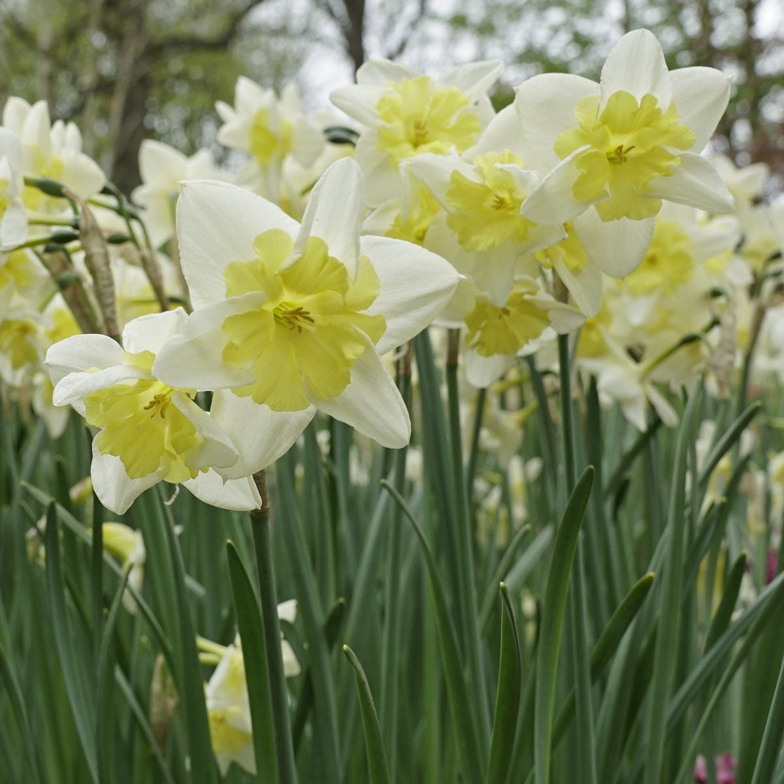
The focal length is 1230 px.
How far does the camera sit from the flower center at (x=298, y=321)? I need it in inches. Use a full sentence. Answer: The distance from the camera to the flower center at (x=298, y=321) is 15.5 inches.
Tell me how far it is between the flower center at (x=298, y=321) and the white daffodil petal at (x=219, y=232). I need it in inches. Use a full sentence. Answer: The real-world distance between the flower center at (x=298, y=321) and the white daffodil petal at (x=219, y=232) is approximately 1.5 inches.
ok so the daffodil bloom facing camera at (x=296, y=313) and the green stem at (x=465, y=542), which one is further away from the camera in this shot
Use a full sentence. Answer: Of the daffodil bloom facing camera at (x=296, y=313) and the green stem at (x=465, y=542), the one farther from the camera is the green stem.
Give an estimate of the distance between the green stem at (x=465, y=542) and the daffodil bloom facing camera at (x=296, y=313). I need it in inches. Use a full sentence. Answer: distance from the green stem at (x=465, y=542) to the daffodil bloom facing camera at (x=296, y=313) is roughly 7.7 inches
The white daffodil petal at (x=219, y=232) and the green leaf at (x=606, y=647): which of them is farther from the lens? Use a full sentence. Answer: Of the white daffodil petal at (x=219, y=232) and the green leaf at (x=606, y=647), the one sitting further away is the green leaf.
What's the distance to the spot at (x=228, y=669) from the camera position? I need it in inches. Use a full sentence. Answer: The spot at (x=228, y=669) appears at a camera distance of 22.9 inches.
